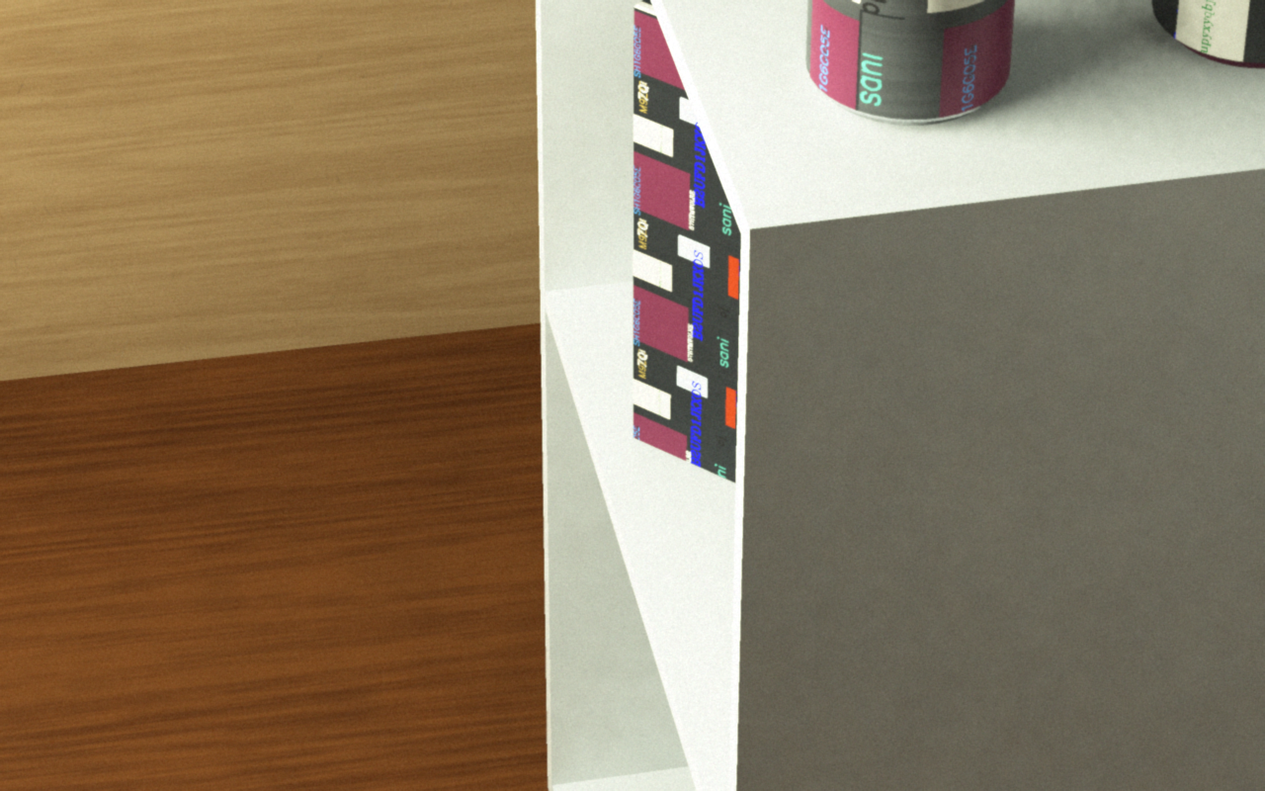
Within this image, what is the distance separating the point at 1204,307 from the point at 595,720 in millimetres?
615

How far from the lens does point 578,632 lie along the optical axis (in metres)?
1.807

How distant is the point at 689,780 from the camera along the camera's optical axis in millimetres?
1863

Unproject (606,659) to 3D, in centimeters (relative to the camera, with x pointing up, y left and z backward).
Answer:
(-12.0, 1.2, -182.0)

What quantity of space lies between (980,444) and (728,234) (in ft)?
0.778

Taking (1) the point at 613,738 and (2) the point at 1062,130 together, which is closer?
(2) the point at 1062,130

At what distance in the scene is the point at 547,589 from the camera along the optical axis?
5.883ft

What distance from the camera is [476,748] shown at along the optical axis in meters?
1.894

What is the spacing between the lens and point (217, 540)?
2.016 m

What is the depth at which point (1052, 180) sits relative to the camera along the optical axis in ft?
4.111

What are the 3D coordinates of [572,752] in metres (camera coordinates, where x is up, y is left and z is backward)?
(-0.165, 0.028, -1.851)

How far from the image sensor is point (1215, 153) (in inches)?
49.83

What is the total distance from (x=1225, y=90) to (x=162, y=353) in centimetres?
94.6

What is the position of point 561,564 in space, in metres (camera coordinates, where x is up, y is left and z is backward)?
(-0.075, 0.031, -1.780)

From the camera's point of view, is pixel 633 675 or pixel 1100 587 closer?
pixel 1100 587

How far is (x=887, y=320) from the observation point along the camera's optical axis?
4.150 feet

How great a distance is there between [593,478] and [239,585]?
300 mm

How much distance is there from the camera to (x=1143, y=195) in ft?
4.118

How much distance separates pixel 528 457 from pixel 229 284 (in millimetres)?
186

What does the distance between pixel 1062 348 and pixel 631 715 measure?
597mm
